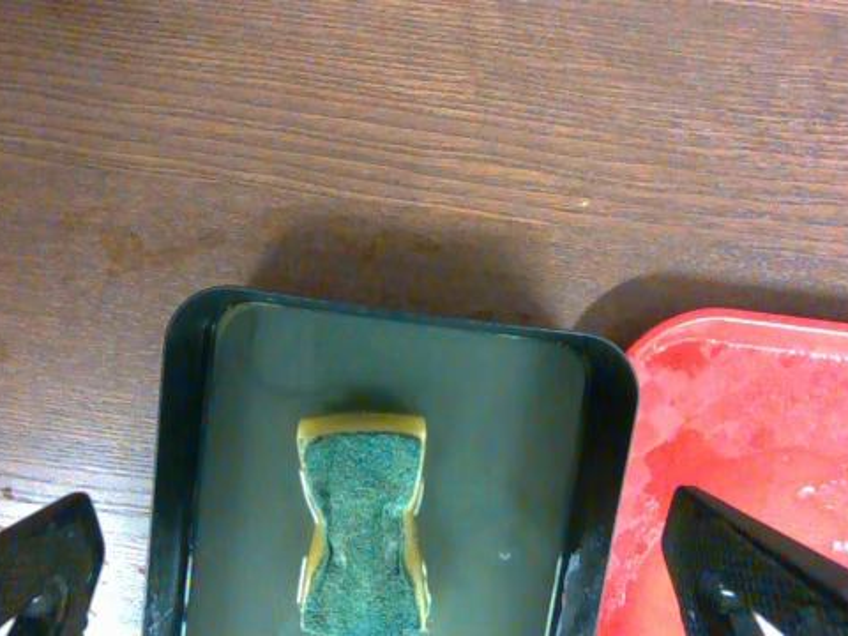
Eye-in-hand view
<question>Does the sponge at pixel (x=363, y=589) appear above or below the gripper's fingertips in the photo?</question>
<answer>below</answer>
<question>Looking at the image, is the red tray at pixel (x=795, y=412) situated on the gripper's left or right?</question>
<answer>right</answer>
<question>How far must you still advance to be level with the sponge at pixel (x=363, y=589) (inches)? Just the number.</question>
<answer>3.9</answer>
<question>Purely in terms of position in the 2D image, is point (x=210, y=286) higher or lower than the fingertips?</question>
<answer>higher</answer>
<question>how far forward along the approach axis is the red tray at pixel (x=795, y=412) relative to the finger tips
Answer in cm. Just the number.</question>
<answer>14.7</answer>
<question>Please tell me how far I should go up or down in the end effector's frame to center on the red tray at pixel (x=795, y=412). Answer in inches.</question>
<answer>down 3.2</answer>
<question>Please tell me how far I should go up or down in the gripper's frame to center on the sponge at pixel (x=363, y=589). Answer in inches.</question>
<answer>down 5.5</answer>
